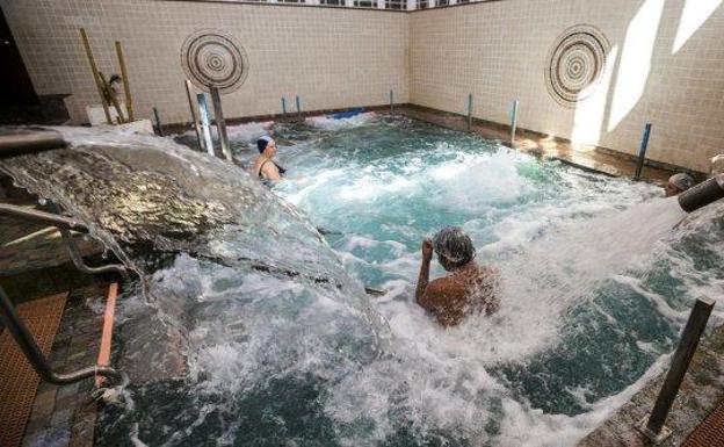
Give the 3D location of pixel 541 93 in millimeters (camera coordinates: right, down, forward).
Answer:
(4523, -3279, 9375)

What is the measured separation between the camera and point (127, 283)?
363 cm

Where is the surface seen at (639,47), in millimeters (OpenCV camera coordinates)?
(5314, -3373, 7105)

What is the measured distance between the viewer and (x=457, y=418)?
8.56ft

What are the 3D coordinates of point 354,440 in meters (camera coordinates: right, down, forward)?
(-0.05, 1.44, 2.47)

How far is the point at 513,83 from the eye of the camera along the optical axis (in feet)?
33.0

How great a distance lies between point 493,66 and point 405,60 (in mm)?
4464

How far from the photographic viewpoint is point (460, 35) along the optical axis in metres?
11.3

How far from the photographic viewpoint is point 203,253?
401 centimetres

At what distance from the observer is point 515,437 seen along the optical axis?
8.03 ft

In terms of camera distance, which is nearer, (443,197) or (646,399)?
(646,399)

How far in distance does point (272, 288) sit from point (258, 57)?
996 cm

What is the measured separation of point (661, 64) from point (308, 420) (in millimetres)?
8459

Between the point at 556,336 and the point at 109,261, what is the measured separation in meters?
4.42

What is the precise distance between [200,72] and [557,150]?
1005 centimetres

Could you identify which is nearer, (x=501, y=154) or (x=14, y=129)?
(x=14, y=129)

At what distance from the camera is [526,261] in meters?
4.33

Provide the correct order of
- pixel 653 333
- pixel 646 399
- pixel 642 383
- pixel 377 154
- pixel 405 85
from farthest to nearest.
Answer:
pixel 405 85 → pixel 377 154 → pixel 653 333 → pixel 642 383 → pixel 646 399

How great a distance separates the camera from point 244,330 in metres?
3.37

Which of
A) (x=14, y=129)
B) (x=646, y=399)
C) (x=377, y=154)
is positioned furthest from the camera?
(x=377, y=154)

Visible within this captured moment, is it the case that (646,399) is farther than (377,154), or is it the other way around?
(377,154)

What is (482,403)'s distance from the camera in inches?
106

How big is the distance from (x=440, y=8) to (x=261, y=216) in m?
11.3
